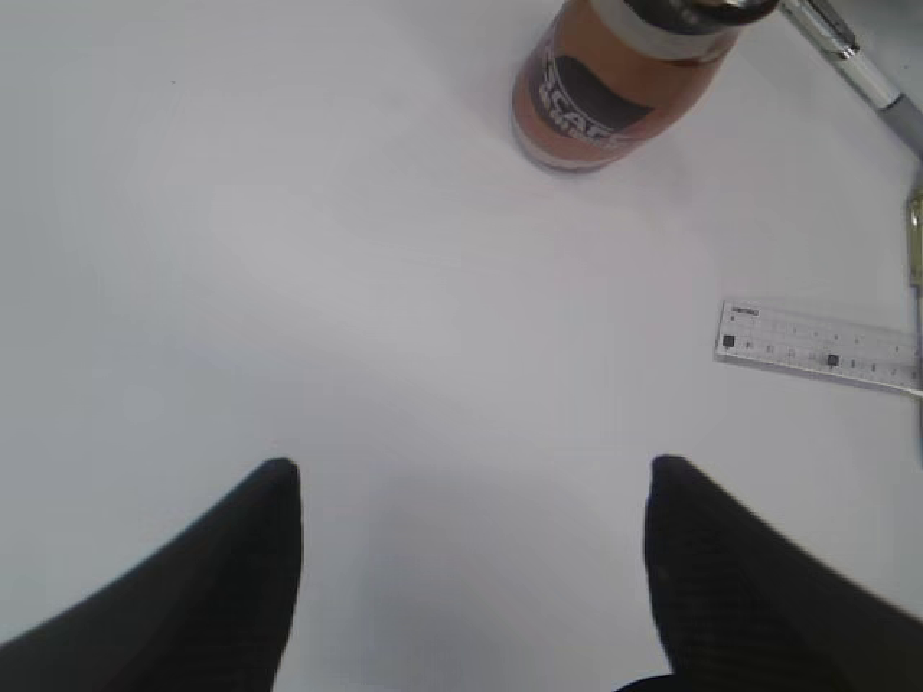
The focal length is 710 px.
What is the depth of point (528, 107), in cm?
27.6
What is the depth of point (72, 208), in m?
0.281
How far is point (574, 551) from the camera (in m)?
0.314
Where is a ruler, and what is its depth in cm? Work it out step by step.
Pixel: (757, 335)
Endpoints: (817, 377), (828, 319)
Apparent size = √((828 − 817)² + (377 − 319)²) = 59 px
Real size ≈ 2.8 cm
Depth = focal length × real size / apparent size = 710 × 2.8 / 59 = 33.7 cm
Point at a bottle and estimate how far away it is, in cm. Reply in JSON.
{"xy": [616, 68], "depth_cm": 21.9}
